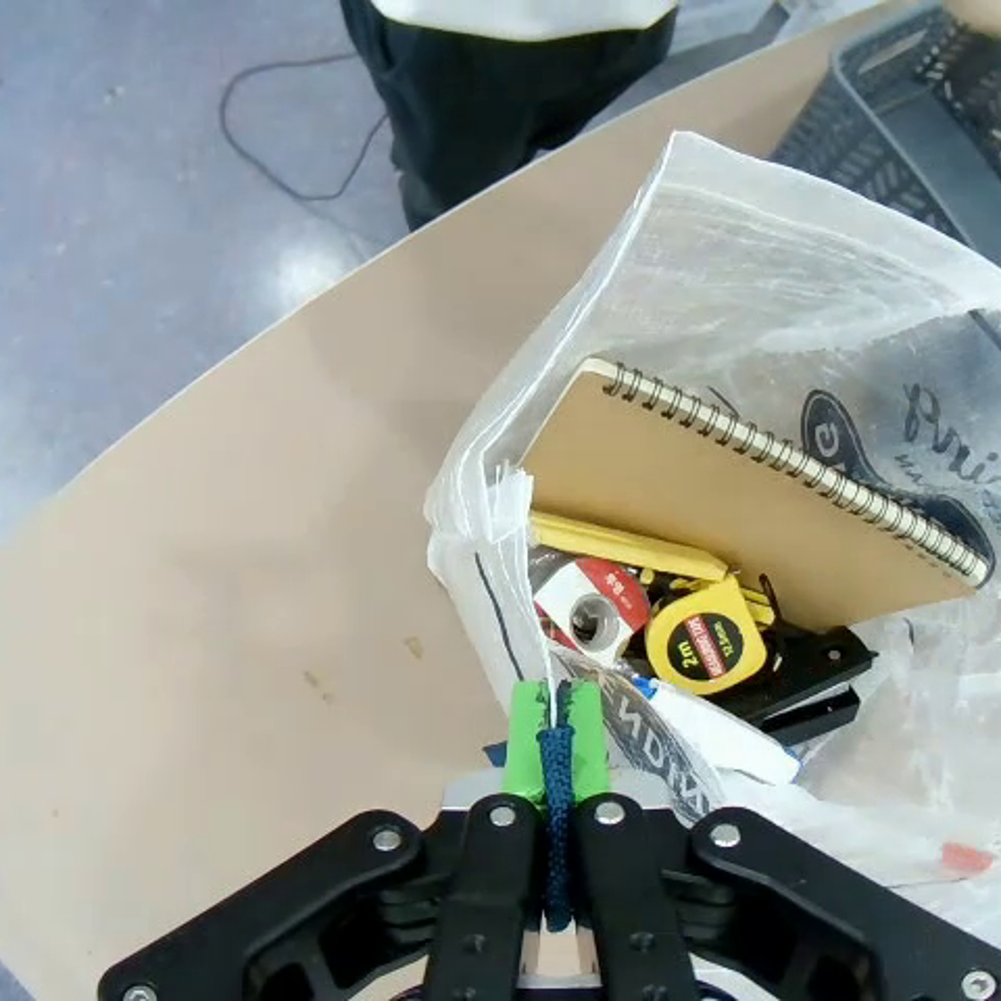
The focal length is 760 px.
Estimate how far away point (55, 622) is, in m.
0.35
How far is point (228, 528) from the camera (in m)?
0.38
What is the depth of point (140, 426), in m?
0.37
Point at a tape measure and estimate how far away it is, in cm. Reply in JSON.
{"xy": [703, 641], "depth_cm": 33.5}
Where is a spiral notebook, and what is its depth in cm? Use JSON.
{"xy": [810, 526], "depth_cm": 27.5}
